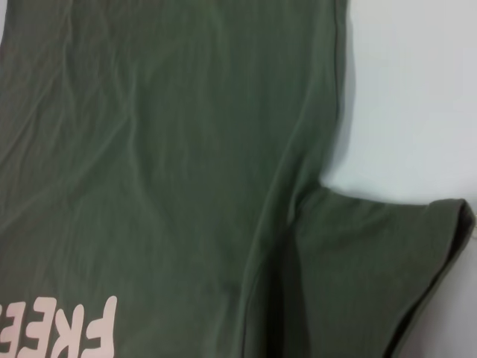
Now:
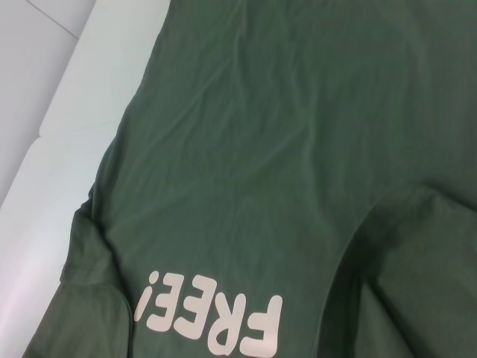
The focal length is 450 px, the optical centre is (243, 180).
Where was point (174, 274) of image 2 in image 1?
[16, 303]
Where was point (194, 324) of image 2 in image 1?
[37, 350]
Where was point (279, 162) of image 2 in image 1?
[108, 158]
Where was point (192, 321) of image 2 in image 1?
[35, 348]
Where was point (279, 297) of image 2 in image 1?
[114, 297]
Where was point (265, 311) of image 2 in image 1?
[101, 316]
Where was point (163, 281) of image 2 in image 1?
[6, 314]
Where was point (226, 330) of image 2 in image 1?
[66, 348]
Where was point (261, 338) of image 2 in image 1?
[98, 345]
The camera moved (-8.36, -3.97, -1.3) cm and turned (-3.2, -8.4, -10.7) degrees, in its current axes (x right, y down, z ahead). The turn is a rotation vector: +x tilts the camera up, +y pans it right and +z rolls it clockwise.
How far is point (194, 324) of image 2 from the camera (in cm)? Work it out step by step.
Same point in image 1: (37, 350)
Lens distortion: small
Corrected for the turn = (37, 350) rotated by (3.2, 8.4, 10.7) degrees = (91, 281)
Shift in x = 91 − 194 = -103 px
Pixels from centre = 91 − 243 = -152 px
Depth = (focal length × move right − pixels from centre × move ahead) ÷ shift = (450 × (-8.36) − (-152) × (-1.3)) ÷ (-103) = (-3762 − 197.6) ÷ (-103) = -3959.6 ÷ (-103) = 38.4 cm
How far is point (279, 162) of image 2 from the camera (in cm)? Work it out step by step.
Same point in image 1: (108, 158)
Lens distortion: small
Corrected for the turn = (108, 158) rotated by (3.2, 8.4, 10.7) degrees = (185, 116)
Shift in x = 185 − 279 = -94 px
Pixels from centre = 185 − 243 = -58 px
Depth = (focal length × move right − pixels from centre × move ahead) ÷ shift = (450 × (-8.36) − (-58) × (-1.3)) ÷ (-94) = (-3762 − 75.4) ÷ (-94) = -3837.4 ÷ (-94) = 40.8 cm
